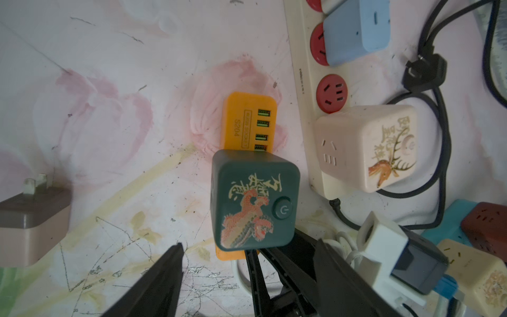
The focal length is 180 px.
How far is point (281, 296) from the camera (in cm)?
16.0
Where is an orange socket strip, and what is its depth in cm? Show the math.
Position in the image: (249, 111)
Endpoints: (221, 119), (275, 124)
Span in the image = √((275 - 221)² + (124 - 119)²) = 54 px
Real span ≈ 5.1 cm
Distance from the camera = focal length · real span / span in the image = 180 · 5.1 / 54 = 17.0 cm
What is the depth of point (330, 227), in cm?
25.2
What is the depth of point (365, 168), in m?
0.134
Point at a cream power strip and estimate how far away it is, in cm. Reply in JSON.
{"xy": [303, 18], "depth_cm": 16.5}
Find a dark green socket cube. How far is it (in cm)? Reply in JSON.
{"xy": [254, 178], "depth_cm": 11.1}
